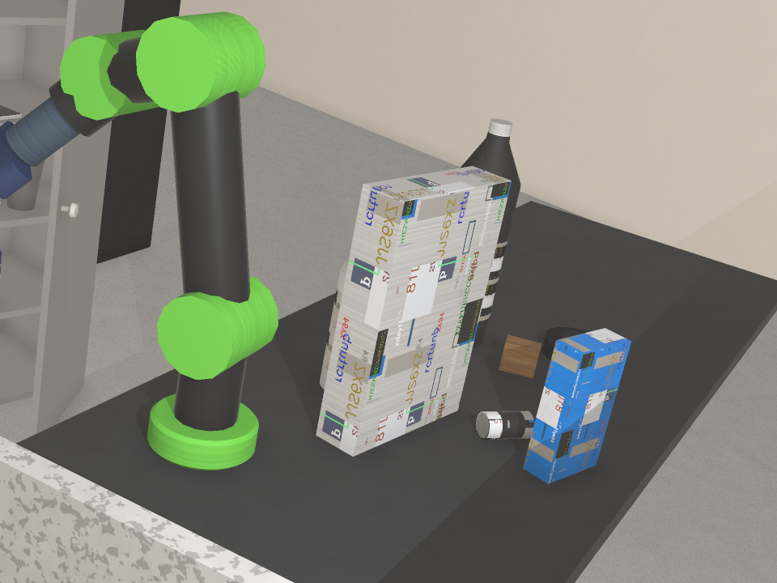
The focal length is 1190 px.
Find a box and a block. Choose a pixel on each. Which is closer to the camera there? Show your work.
Box: at (575, 404), depth ≈ 130.0 cm
Block: at (520, 356), depth ≈ 158.4 cm
Compare the depths: 130.0 < 158.4
Closer to the camera: box
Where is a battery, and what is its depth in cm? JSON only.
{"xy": [504, 424], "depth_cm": 138.8}
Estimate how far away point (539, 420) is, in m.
1.323
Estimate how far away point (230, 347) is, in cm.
115.9
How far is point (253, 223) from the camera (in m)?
3.953
